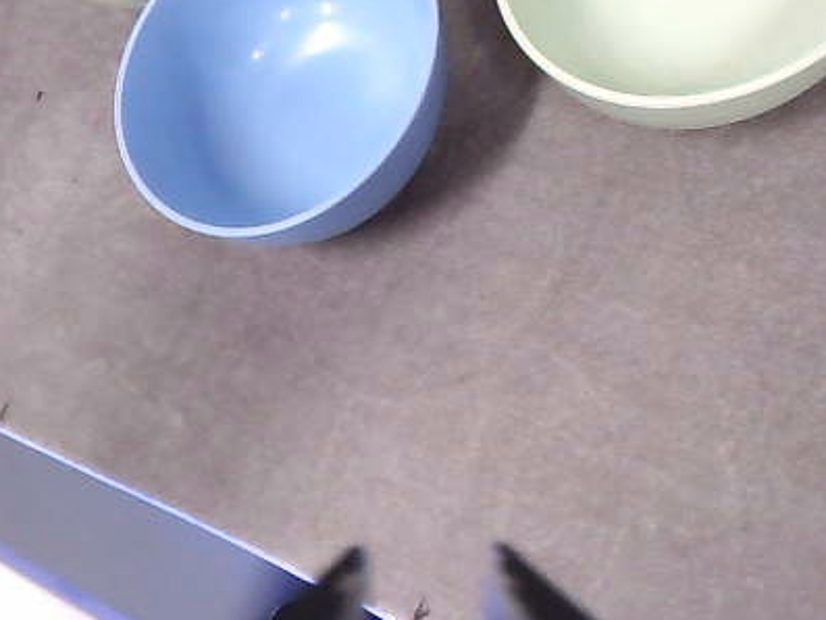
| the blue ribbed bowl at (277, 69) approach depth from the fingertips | 31.6 centimetres |
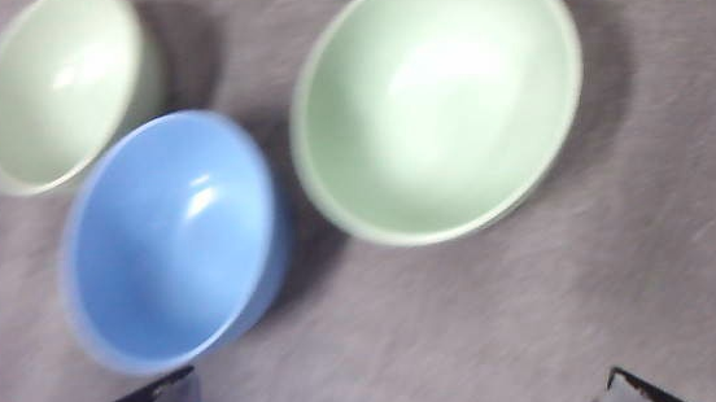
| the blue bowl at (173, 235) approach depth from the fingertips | 23.7 centimetres |
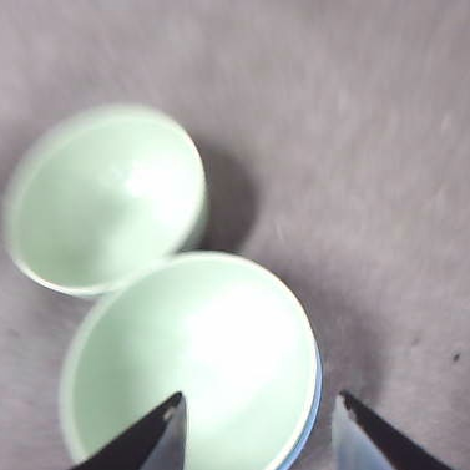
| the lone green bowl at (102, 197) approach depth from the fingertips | 29.4 centimetres |
